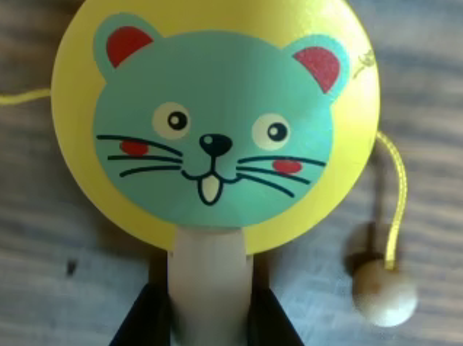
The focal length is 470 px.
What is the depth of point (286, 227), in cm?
7.3
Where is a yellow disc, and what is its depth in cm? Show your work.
Location: (217, 98)
Endpoints: (52, 88), (378, 100)
Span in the image = √((378 − 52)² + (100 − 88)²) = 326 px
Real span ≈ 4.6 cm
Distance = focal length × real span ÷ span in the image = 470 × 4.6 ÷ 326 = 6.6 cm
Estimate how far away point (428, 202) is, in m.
0.09
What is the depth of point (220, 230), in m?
0.07
